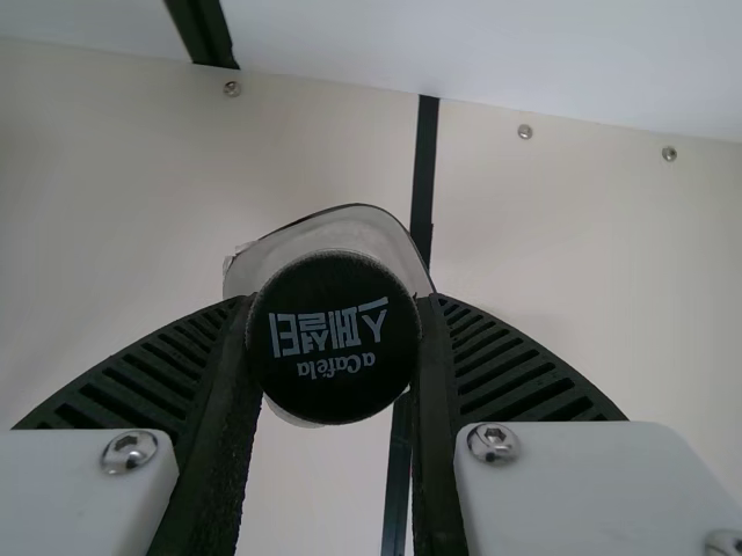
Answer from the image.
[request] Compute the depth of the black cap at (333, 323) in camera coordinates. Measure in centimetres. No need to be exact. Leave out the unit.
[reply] 10
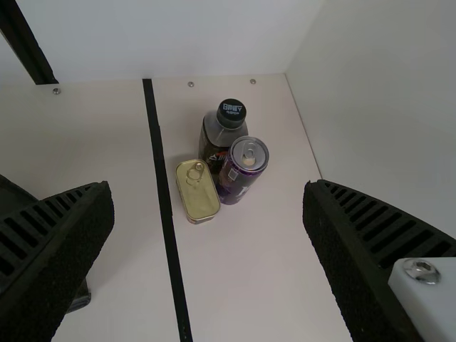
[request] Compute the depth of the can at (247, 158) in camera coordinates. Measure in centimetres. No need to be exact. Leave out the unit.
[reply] 38
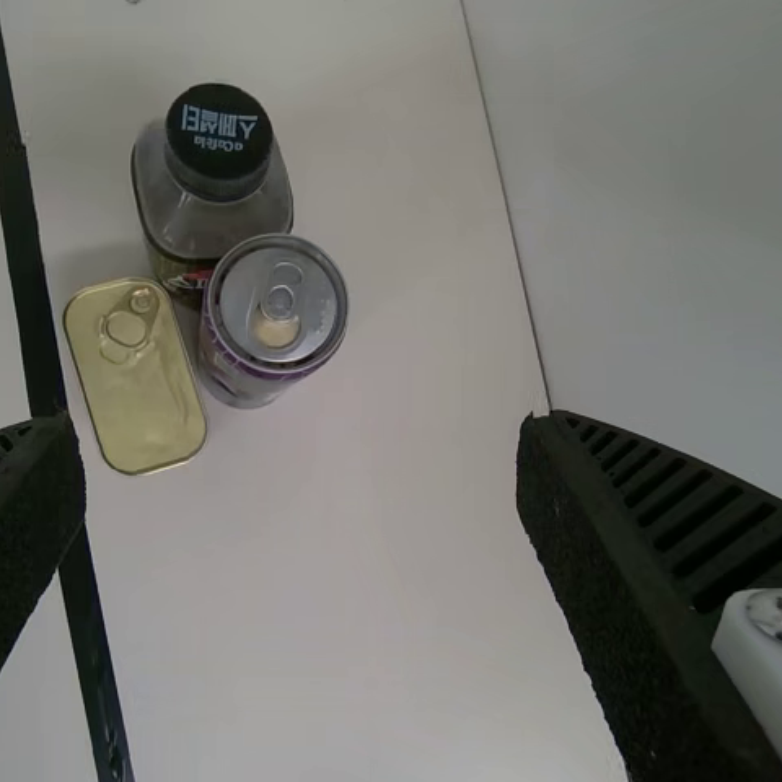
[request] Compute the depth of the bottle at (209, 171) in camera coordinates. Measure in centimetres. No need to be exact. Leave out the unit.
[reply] 23
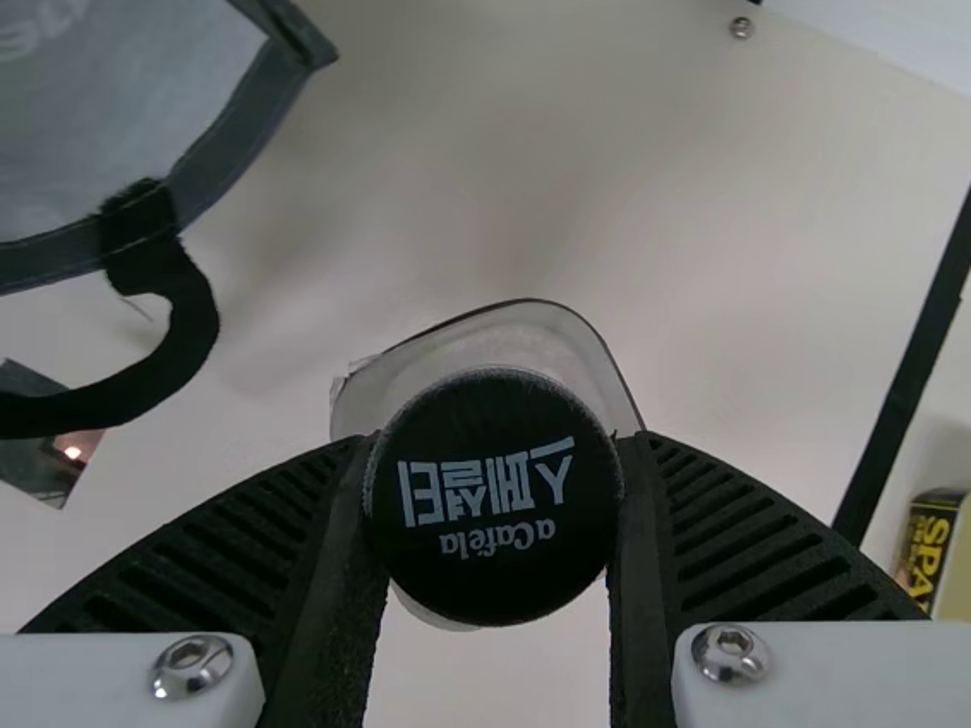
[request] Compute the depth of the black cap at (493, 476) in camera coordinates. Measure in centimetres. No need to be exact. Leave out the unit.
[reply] 10
